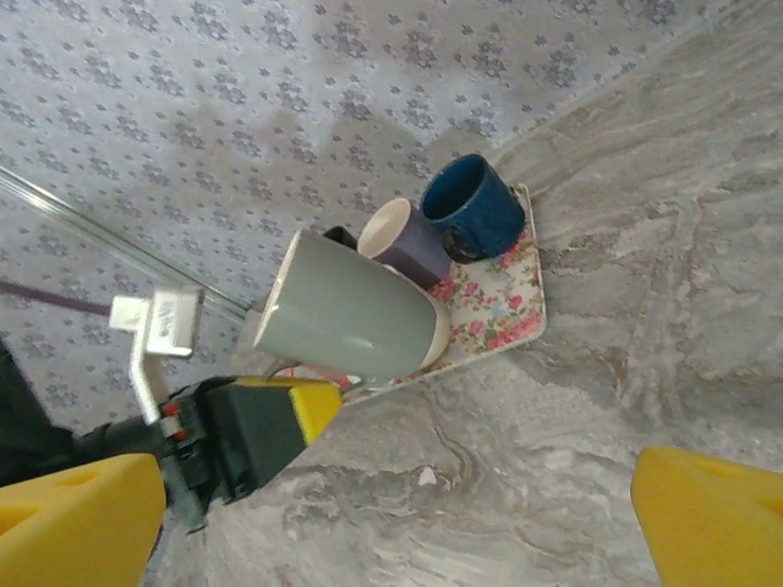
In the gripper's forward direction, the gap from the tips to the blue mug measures 39.7 cm.
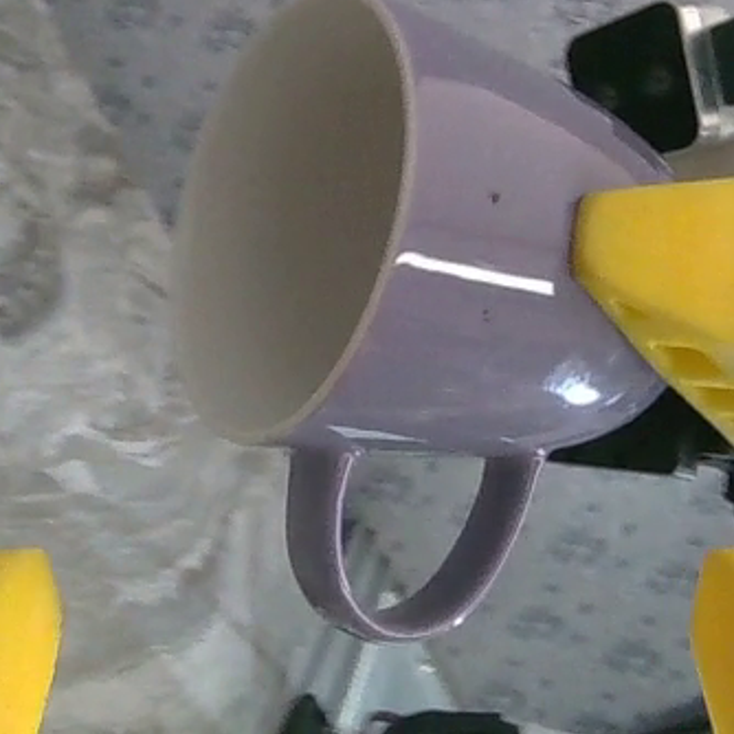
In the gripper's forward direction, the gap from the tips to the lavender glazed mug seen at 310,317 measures 10.1 cm.
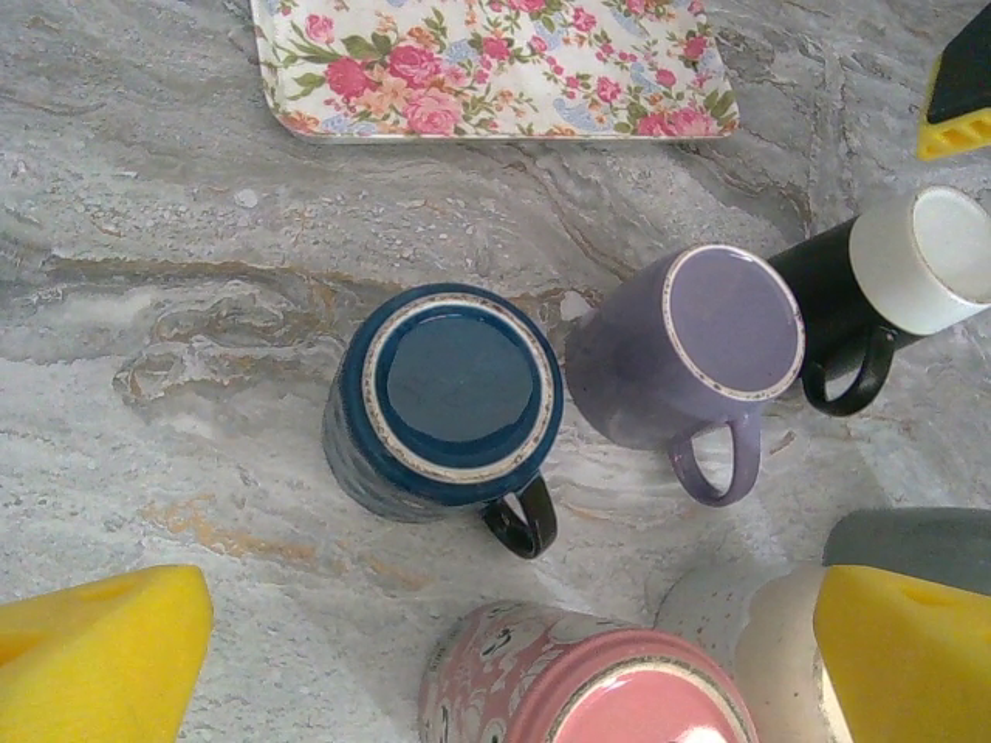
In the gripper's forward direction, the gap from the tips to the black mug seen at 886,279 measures 22.4 cm.
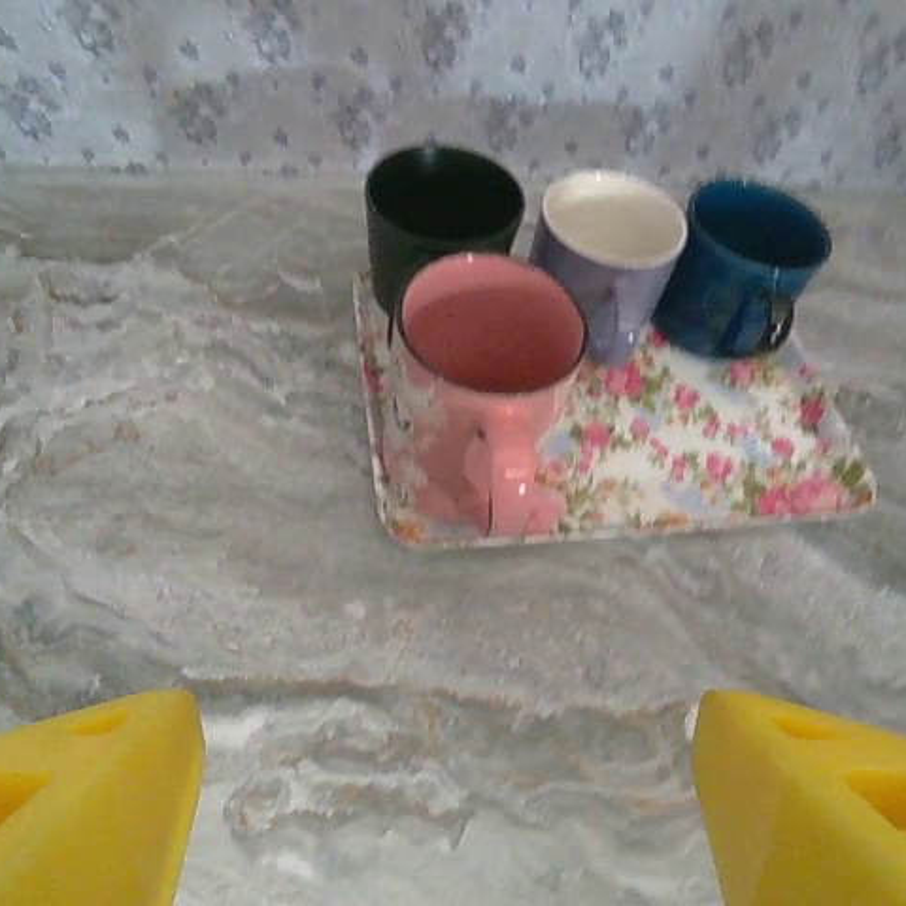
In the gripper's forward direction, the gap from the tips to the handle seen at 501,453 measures 20.1 cm.
